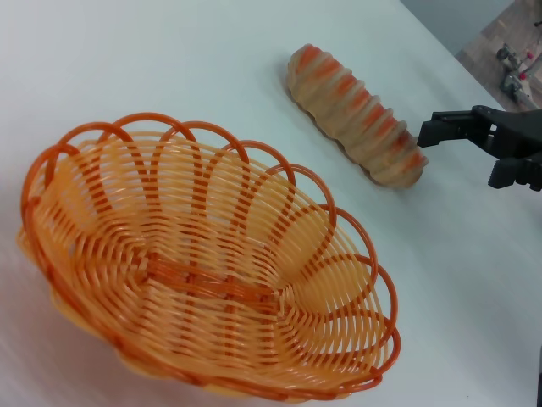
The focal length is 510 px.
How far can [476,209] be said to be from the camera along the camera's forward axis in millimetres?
483

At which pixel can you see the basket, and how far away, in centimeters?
(102, 204), 22.4 centimeters

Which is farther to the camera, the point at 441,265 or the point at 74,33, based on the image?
the point at 441,265

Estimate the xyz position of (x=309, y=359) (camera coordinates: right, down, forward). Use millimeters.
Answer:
(20, 69, 233)

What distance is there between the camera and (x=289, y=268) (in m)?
0.261

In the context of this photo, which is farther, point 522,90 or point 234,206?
point 522,90

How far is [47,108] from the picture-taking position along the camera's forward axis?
0.263 metres

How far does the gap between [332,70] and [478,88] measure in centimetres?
39.7

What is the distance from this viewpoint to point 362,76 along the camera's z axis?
1.672 feet

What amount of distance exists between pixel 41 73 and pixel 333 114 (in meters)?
0.203

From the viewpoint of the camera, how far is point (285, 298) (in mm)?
254

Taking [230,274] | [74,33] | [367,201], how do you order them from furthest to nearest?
[367,201]
[74,33]
[230,274]

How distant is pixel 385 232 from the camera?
0.374 meters

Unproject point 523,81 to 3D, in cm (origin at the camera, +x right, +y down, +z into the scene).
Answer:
(120.2, -57.8, 242.4)

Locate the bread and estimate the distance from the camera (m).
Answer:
(356, 114), 0.383 m

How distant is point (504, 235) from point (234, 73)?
29.5 centimetres

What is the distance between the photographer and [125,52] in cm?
32.3

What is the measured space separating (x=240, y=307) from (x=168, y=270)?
0.126ft

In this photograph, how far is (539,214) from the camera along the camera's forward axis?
56.5 centimetres
